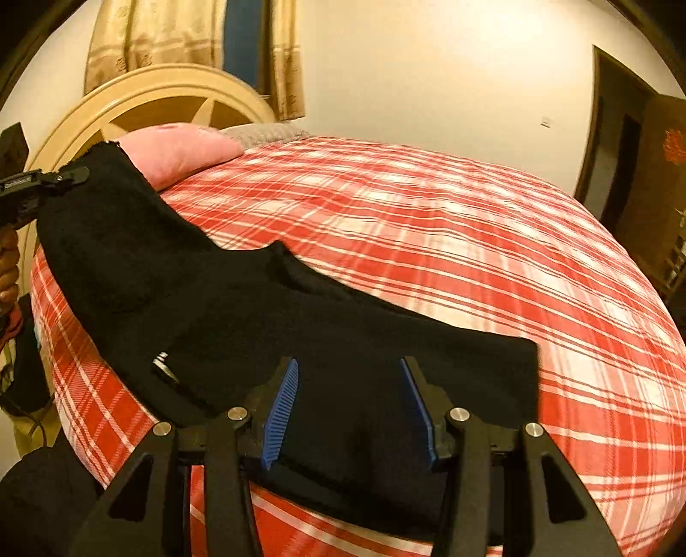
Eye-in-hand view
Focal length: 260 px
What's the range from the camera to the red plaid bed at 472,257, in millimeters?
331mm, roughly.

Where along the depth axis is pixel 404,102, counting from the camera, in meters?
The depth is 1.653m.

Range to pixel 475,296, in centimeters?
I'd say 26.6cm.

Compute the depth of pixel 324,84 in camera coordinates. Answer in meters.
1.694m from the camera.

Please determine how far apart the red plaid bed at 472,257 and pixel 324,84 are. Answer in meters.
Best guess: 2.210m.

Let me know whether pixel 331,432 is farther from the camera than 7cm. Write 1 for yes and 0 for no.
1

